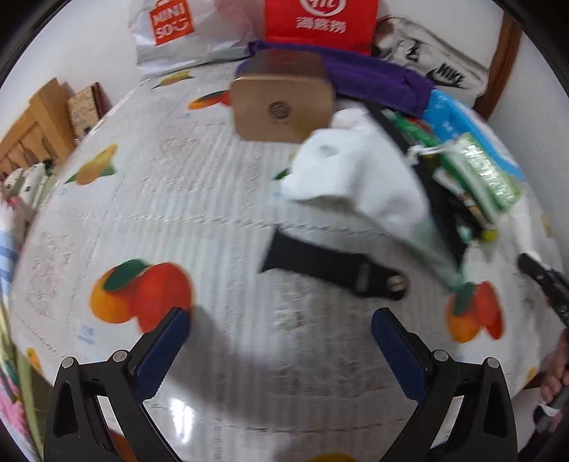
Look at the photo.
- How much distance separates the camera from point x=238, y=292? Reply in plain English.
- 11.8 cm or so.
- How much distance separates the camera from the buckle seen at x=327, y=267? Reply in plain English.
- 12.6 cm or so.
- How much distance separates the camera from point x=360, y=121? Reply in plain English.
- 11.2 cm or so.
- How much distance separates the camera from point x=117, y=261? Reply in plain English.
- 12.1 cm or so.
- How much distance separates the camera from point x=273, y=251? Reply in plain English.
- 12.9 cm or so.
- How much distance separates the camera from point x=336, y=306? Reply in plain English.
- 11.6 cm or so.
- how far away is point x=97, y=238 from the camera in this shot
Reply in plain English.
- That's 12.8 cm.
